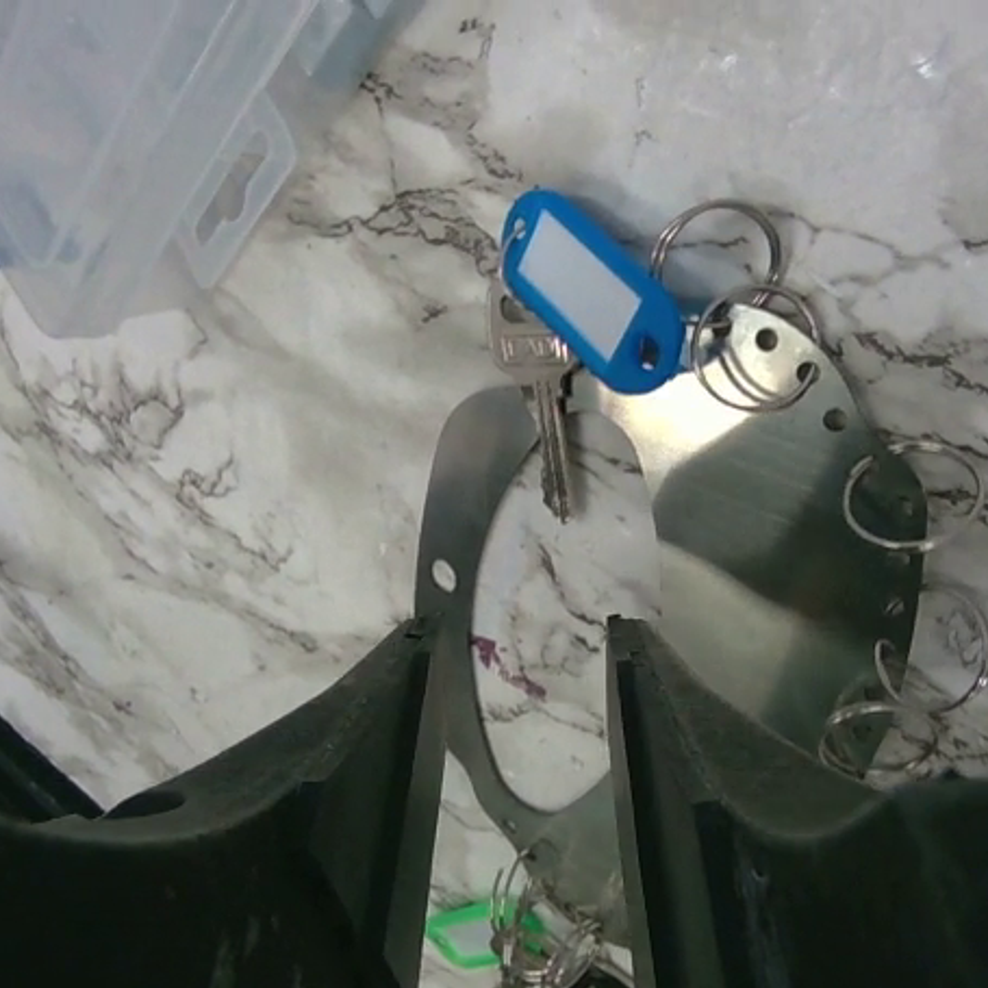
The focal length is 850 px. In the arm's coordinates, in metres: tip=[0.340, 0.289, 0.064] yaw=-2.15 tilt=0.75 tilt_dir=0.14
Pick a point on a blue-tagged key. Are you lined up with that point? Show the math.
Blue-tagged key: at (574, 276)
Spot straight below the gripper: (645, 555)
Error right in the picture ≈ -0.008 m
Error up in the picture ≈ 0.060 m
Picture right, in the arm's axes = (cos(yaw), sin(yaw)) = (cos(-2.15), sin(-2.15)) = (-0.547, -0.837)
Picture up, in the arm's axes = (-sin(yaw), cos(yaw)) = (0.837, -0.547)
Move = error right × picture right + error up × picture up = -0.008 × (-0.547, -0.837) + 0.060 × (0.837, -0.547) = (0.055, -0.026) m
Target = tip + move = (0.340, 0.289) + (0.055, -0.026) = (0.395, 0.263) m
Distance to move = √(0.055² + (-0.026)²) = 0.061 m
Lined up (within 0.02 m)? 0.061 ≥ 0.02, so no
